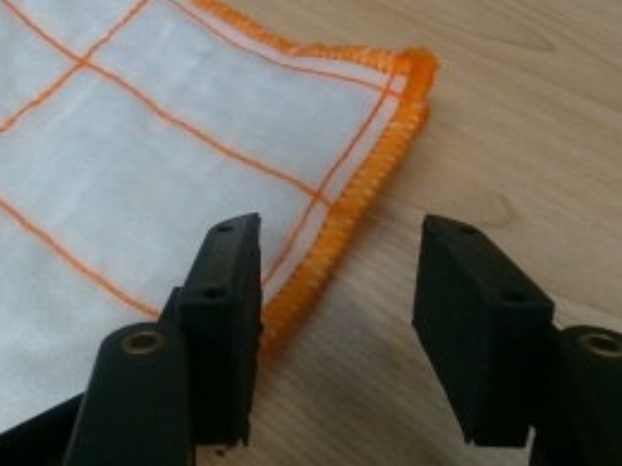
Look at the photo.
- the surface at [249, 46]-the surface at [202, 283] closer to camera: The surface at [202, 283]
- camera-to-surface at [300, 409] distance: 11 cm
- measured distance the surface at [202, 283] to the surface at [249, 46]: 10 cm
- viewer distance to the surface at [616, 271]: 13 cm
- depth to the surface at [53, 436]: 6 cm
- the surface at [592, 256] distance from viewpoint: 13 cm
